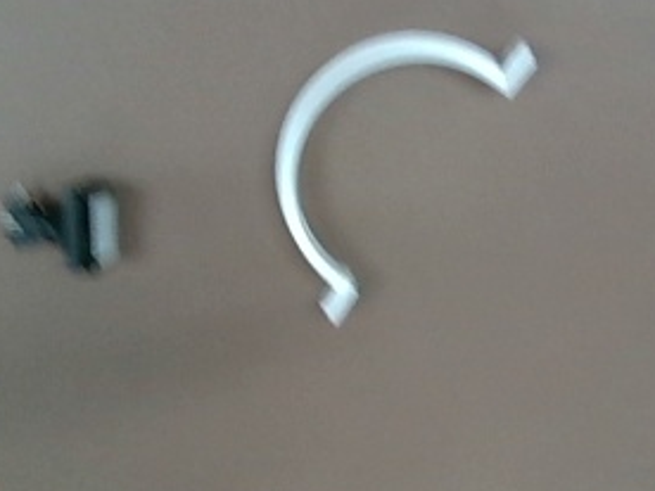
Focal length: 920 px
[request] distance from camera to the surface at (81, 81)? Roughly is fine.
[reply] Roughly 55 centimetres from the viewpoint.
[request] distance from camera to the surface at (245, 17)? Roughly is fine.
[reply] Roughly 53 centimetres from the viewpoint.
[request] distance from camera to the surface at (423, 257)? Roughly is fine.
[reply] Roughly 57 centimetres from the viewpoint.
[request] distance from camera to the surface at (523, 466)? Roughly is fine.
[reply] Roughly 61 centimetres from the viewpoint.
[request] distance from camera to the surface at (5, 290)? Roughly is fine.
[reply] Roughly 59 centimetres from the viewpoint.
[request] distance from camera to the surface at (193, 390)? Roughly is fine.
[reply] Roughly 60 centimetres from the viewpoint.
